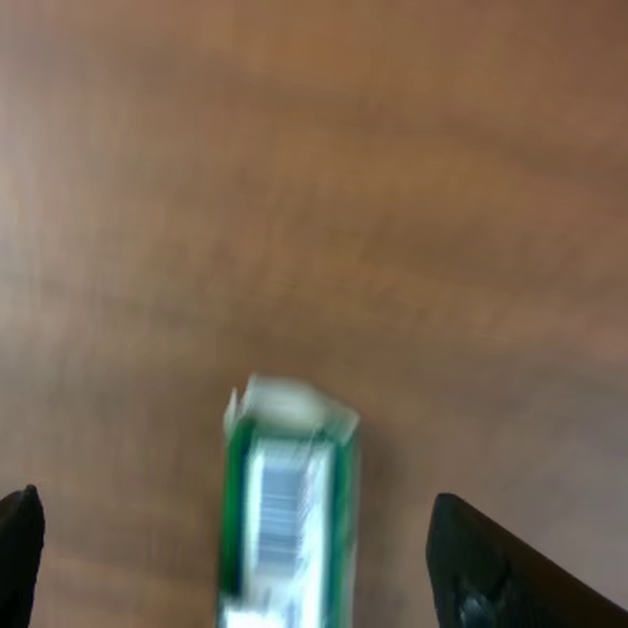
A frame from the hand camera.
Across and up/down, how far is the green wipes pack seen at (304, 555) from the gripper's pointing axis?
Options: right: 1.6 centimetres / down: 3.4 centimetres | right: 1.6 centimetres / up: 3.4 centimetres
right: 1.6 centimetres / down: 3.4 centimetres
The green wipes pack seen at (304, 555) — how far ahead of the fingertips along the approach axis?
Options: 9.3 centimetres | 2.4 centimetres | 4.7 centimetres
2.4 centimetres
